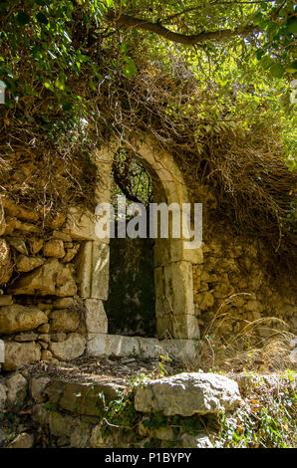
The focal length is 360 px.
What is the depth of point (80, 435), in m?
2.11
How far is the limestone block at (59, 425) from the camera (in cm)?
222.3
